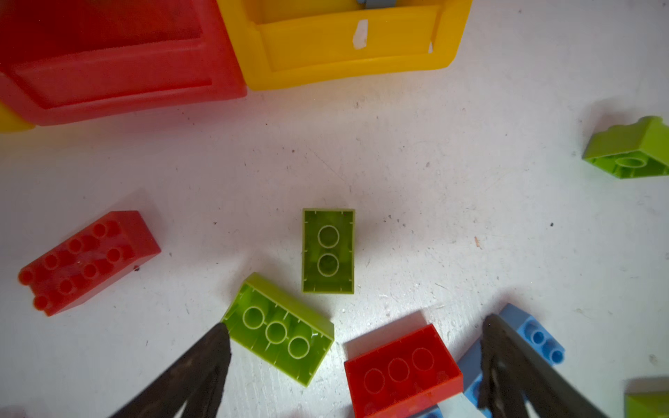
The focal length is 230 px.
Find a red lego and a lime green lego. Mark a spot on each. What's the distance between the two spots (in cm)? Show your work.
Red lego: at (407, 375), depth ≈ 13.9 cm
Lime green lego: at (273, 324), depth ≈ 14.8 cm
Offset across the image ≈ 8.6 cm
Depth offset = 14.8 - 13.9 = 0.9 cm
Distance = √(offset across the image² + depth offset²) = √(8.6² + 0.9²) = 8.6 cm
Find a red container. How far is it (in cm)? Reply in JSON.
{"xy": [94, 58], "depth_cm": 11.4}
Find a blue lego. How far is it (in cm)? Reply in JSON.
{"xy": [521, 321], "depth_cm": 15.0}
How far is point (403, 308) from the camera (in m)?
0.164
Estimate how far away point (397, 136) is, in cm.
16.4
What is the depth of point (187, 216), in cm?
16.1
